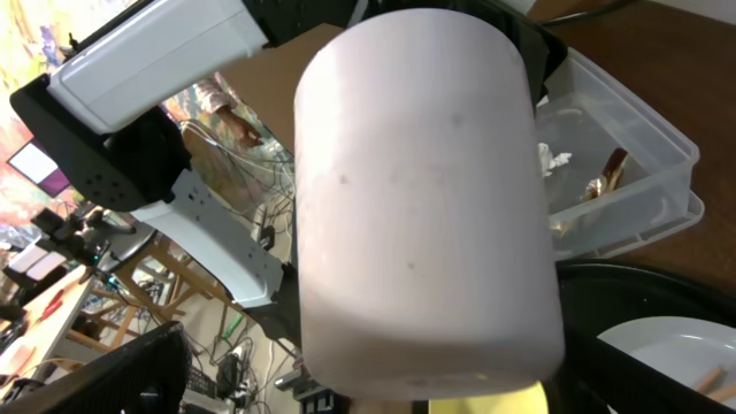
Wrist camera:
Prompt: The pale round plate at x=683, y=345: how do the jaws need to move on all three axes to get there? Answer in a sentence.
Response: The gripper-frame move from the fingertips to the pale round plate at x=683, y=345 is 30.1 centimeters right, 19.5 centimeters down and 19.5 centimeters forward.

